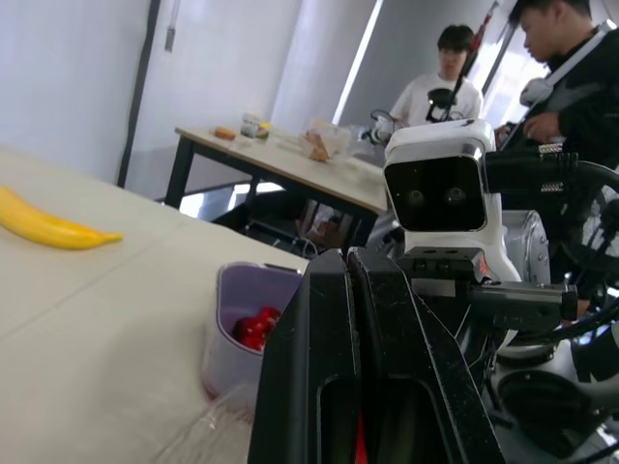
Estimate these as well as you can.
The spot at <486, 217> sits 16 cm from the camera.
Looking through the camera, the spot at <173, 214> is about 66 cm away.
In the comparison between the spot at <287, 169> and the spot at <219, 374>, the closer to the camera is the spot at <219, 374>.
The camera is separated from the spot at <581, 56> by 95 cm.
